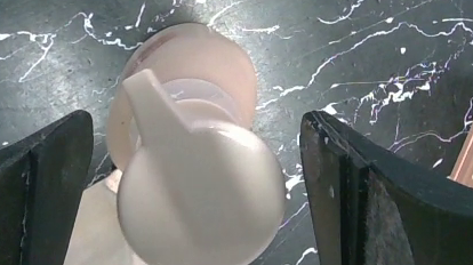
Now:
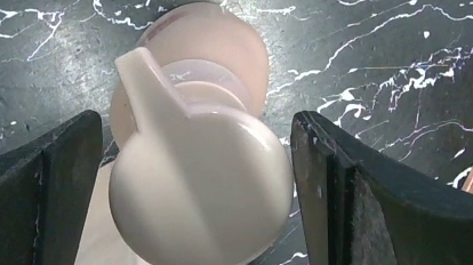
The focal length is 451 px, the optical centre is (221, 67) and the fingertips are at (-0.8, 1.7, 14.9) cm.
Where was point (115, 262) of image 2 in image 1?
out of view
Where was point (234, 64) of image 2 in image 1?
[225, 82]
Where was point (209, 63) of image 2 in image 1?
[201, 81]
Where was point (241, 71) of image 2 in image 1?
[231, 88]
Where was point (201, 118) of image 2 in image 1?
[201, 133]
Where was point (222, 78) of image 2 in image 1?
[214, 95]
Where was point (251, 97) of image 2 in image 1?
[242, 113]
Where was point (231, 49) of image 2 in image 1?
[221, 67]
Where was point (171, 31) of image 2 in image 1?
[164, 51]
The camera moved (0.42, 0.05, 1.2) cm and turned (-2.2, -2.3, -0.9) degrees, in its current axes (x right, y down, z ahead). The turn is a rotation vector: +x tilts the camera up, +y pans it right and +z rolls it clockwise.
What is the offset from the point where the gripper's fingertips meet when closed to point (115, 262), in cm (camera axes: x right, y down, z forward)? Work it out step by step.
Same point in image 1: out of view, so can't triangulate
Depth ≈ 25.3 cm
Right of the camera = (x − centre x) × depth ÷ focal length = (115 − 221) × 25.3 ÷ 451 = -5.9 cm
Down from the camera = (y − centre y) × depth ÷ focal length = (262 − 67) × 25.3 ÷ 451 = 10.9 cm
Offset = (right, down, depth) − fingertips = (-5.9, 10.9, 25.3) − (-0.8, 1.7, 14.9) = (-5.1, 9.2, 10.4) cm
If I closed now, would that point be between the fingertips? no
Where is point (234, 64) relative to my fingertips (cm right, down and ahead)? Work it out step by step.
Same point in image 1: (225, 82)
Lens distortion: small
Corrected for the turn = (225, 82) rotated by (2.2, 2.3, 0.9) degrees = (243, 65)
Disparity in x = 243 − 234 = 9 px, too small to triangulate
Depth ≈ 18.2 cm
Right of the camera = (x − centre x) × depth ÷ focal length = (234 − 221) × 18.2 ÷ 451 = 0.5 cm
Down from the camera = (y − centre y) × depth ÷ focal length = (64 − 67) × 18.2 ÷ 451 = -0.1 cm
Offset = (right, down, depth) − fingertips = (0.5, -0.1, 18.2) − (-0.8, 1.7, 14.9) = (1.3, -1.8, 3.3) cm
If I closed now, would that point be between the fingertips? no
